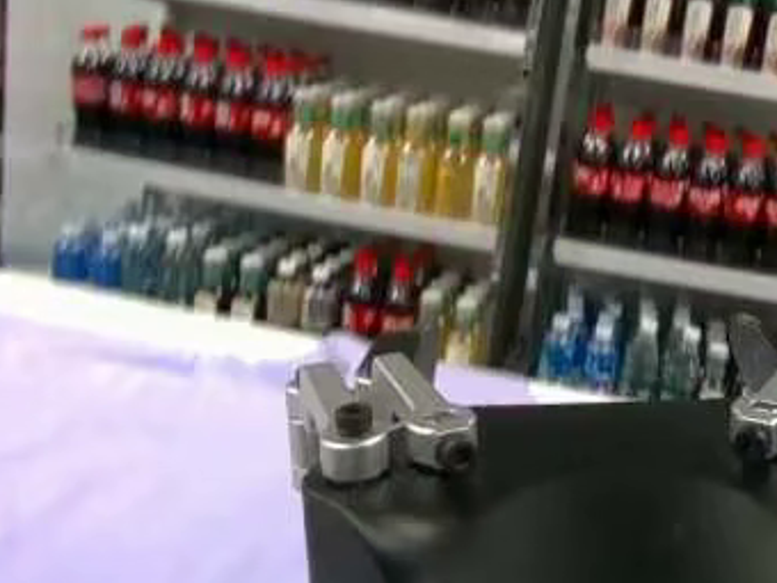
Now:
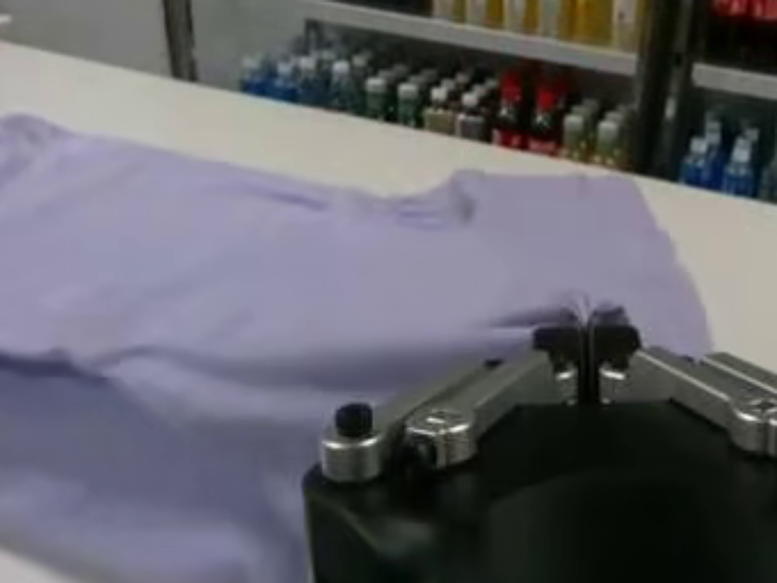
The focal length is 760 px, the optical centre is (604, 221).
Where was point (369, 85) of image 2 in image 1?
[208, 256]
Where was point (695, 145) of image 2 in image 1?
[558, 321]
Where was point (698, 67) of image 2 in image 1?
[559, 243]
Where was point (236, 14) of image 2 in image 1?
[59, 177]
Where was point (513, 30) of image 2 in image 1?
[369, 203]
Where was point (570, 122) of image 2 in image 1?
[427, 298]
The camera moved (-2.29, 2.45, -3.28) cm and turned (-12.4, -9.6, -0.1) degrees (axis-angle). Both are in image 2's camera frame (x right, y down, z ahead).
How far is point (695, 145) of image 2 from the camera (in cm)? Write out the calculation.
Same point in image 1: (558, 321)
Lens distortion: small
With the camera's turn undone = (558, 321) rotated by (12.4, 9.6, 0.1) degrees = (686, 156)
Disparity in y = 156 - 145 = 11 px
Pixels from centre = 156 - 221 = -65 px
Depth = (focal length * move down - pixels from centre * move ahead) / disparity = (760 * 2.45 - (-65) * (-3.28)) / 11 = (1862 - 213.2) / 11 = 1648.8 / 11 = 149.9 cm
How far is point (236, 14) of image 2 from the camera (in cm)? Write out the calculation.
Same point in image 1: (59, 177)
Lens distortion: small
With the camera's turn undone = (59, 177) rotated by (12.4, 9.6, 0.1) degrees = (218, 19)
Disparity in x = 218 - 236 = -18 px
Pixels from centre = 218 - 604 = -386 px
Depth = (focal length * move right - pixels from centre * move ahead) / disparity = (760 * (-2.29) - (-386) * (-3.28)) / (-18) = (-1740.4 - 1266.08) / (-18) = -3006.48 / (-18) = 167.0 cm
